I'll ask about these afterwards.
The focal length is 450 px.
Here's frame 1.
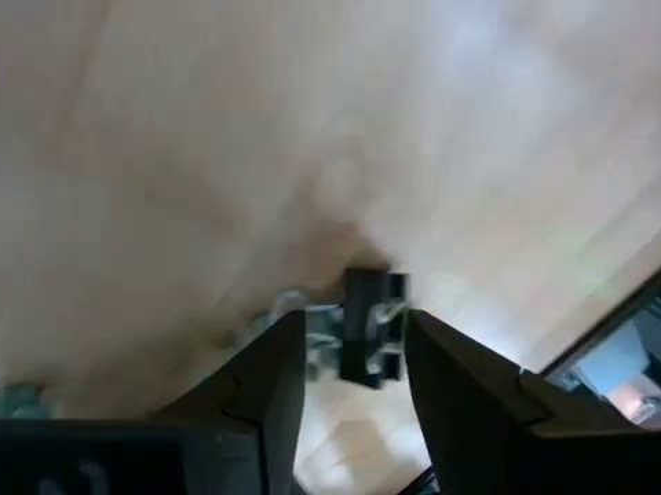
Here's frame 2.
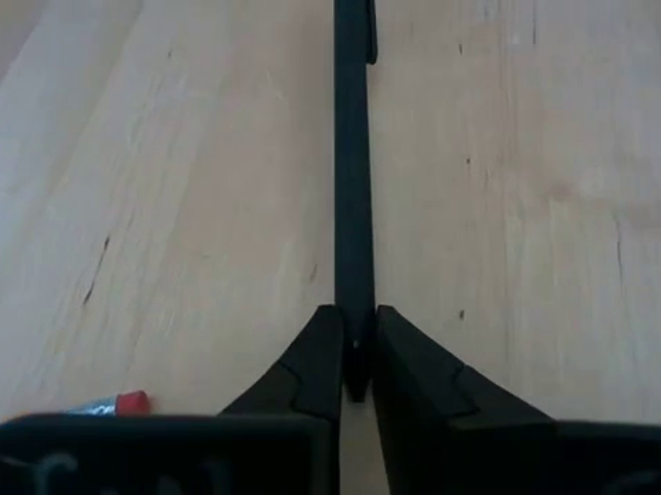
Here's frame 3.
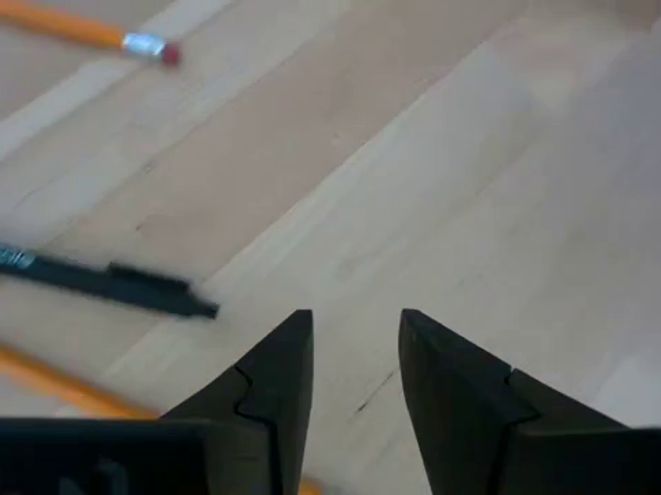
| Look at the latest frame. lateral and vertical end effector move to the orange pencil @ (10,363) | left by 107 millimeters; down by 29 millimeters |
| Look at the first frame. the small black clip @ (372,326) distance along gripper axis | 13 millimeters |
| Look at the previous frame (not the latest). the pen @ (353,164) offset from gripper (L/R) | right by 4 millimeters |
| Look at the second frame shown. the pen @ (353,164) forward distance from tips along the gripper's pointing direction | 34 millimeters |
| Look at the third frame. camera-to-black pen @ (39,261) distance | 149 millimeters |
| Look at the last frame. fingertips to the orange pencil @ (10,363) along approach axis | 28 millimeters |
